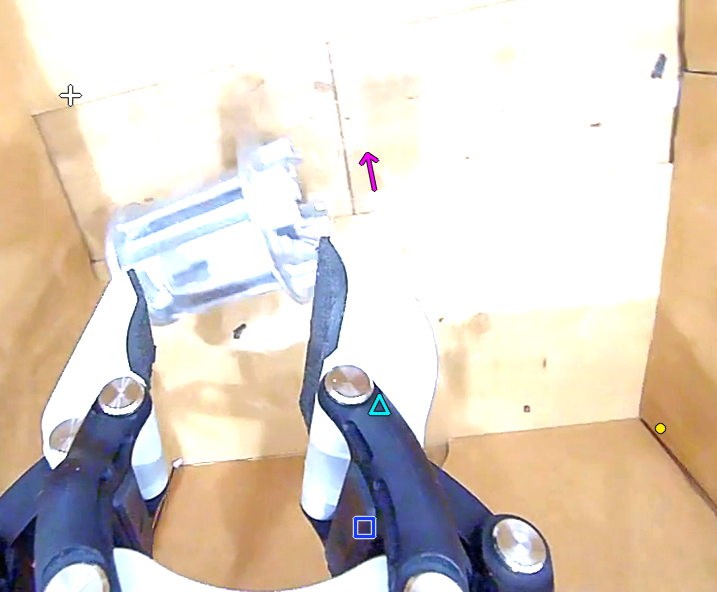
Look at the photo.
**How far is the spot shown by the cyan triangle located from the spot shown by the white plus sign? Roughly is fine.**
Around 158 mm.

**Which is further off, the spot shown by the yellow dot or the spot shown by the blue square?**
Probably the spot shown by the yellow dot.

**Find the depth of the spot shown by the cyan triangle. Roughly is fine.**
Depth: 84 mm.

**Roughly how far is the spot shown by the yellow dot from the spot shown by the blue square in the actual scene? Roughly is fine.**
approx 194 mm

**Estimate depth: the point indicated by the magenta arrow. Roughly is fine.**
180 mm or so.

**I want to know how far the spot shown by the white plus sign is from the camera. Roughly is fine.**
It's about 160 mm away.

